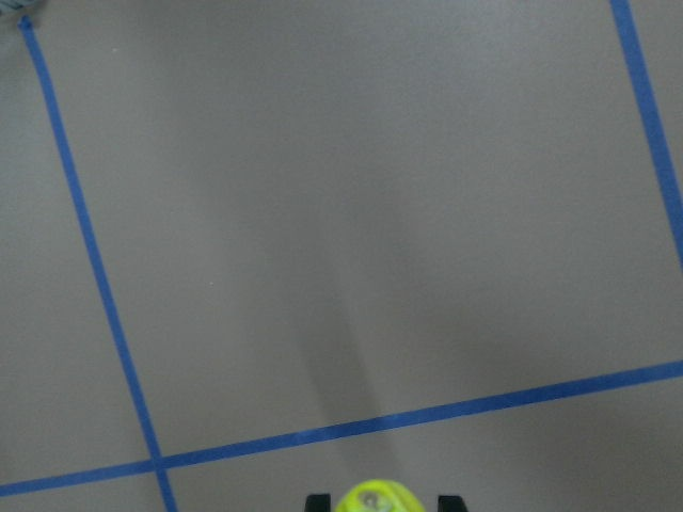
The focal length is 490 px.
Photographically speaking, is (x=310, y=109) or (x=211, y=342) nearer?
(x=310, y=109)

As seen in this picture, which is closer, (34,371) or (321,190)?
(321,190)

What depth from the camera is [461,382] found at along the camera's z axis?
0.336 meters

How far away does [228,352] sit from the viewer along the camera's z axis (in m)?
0.375

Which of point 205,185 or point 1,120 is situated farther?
point 1,120

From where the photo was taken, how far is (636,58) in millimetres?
299

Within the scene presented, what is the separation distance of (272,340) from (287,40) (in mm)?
217

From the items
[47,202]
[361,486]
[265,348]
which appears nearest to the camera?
[361,486]

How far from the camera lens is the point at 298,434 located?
365 mm

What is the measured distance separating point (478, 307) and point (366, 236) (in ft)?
0.296

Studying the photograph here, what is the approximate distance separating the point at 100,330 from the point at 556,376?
1.132ft

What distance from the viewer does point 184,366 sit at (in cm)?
38.4

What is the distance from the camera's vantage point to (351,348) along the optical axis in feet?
1.157

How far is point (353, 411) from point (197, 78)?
0.887ft

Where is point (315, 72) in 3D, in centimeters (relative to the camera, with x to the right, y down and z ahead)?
(-1.9, -12.8, 34.6)

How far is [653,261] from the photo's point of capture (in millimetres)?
305

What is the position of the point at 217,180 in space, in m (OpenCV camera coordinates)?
(-0.093, -0.055, 0.368)

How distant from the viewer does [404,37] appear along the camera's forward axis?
1.083 ft

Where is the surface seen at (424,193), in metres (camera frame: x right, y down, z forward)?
(0.056, -0.041, 0.334)

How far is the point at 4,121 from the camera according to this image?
40.7 cm

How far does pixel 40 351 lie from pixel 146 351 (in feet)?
0.335

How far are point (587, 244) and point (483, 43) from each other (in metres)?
0.146

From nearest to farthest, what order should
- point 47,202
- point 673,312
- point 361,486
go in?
point 361,486
point 673,312
point 47,202
